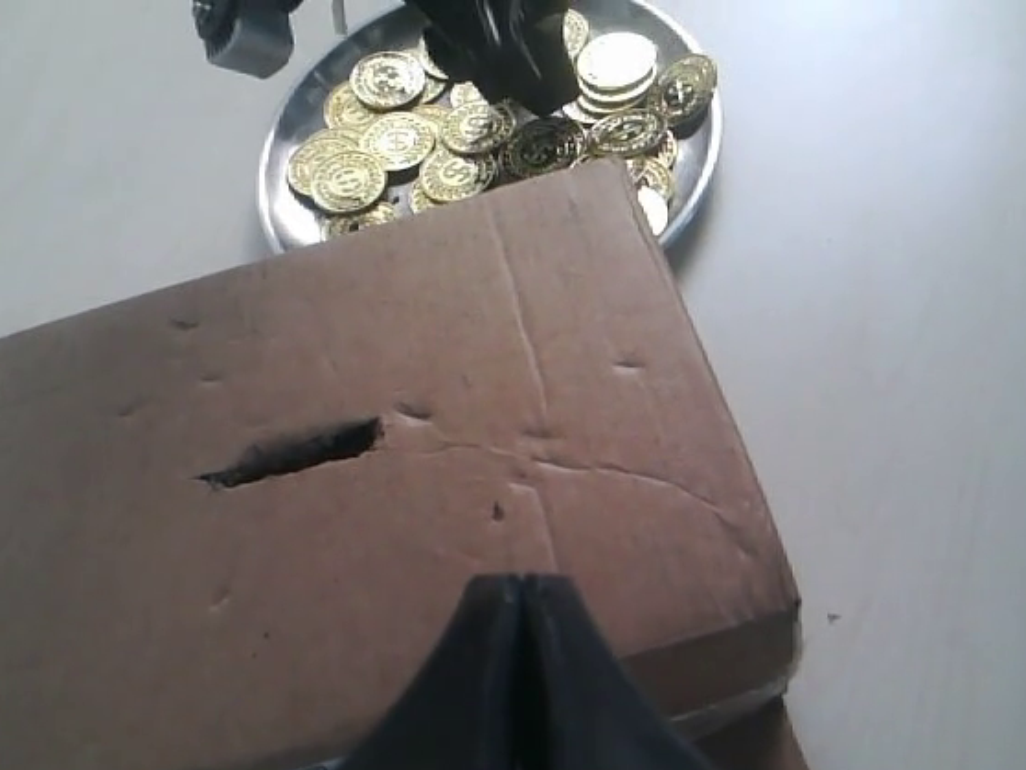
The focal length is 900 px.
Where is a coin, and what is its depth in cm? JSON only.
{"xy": [387, 81], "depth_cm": 43.6}
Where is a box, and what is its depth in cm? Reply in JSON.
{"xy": [236, 486], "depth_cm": 22.1}
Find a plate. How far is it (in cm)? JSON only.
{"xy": [289, 221], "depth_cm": 40.0}
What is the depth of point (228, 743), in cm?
19.0
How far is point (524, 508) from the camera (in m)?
0.21
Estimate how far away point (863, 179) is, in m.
0.37
